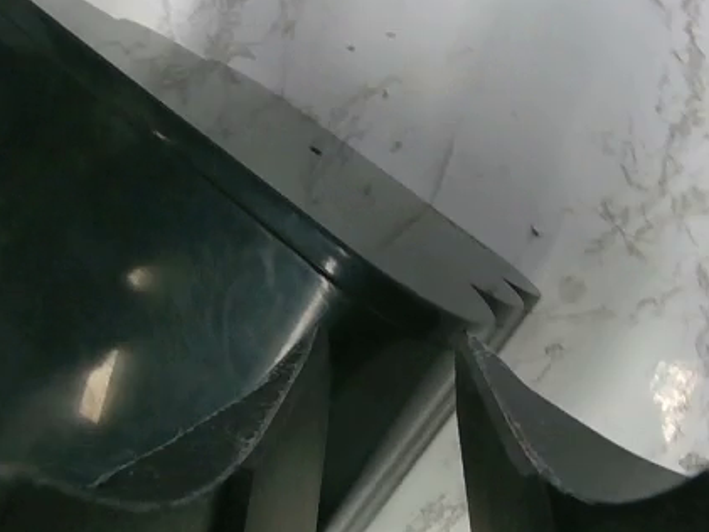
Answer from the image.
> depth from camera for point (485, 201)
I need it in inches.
12.8 in from the camera.
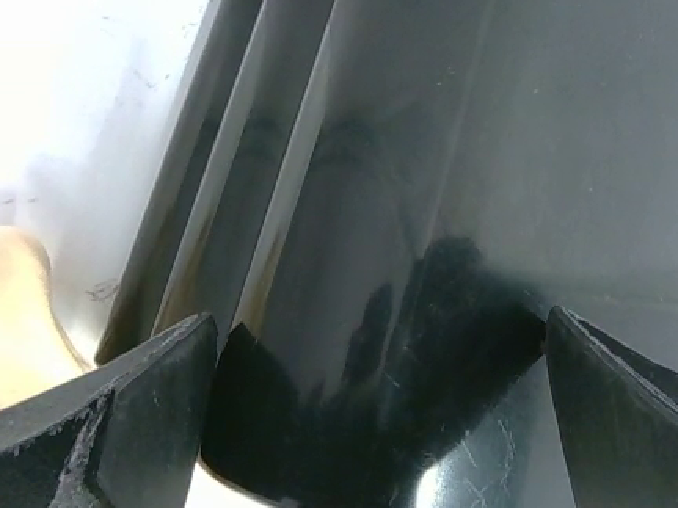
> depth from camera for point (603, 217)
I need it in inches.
6.3 in from the camera.
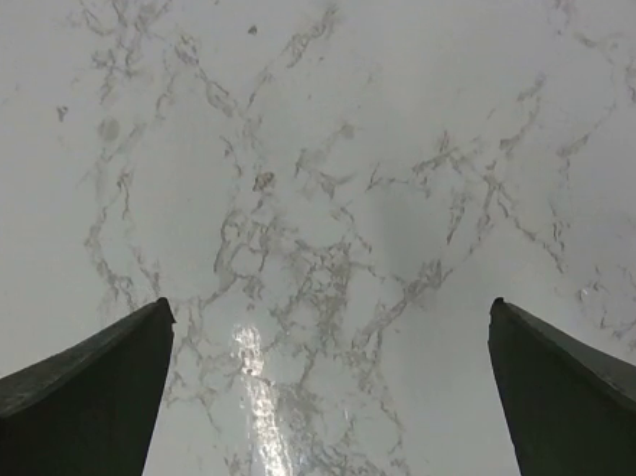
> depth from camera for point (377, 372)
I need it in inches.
10.7 in from the camera.
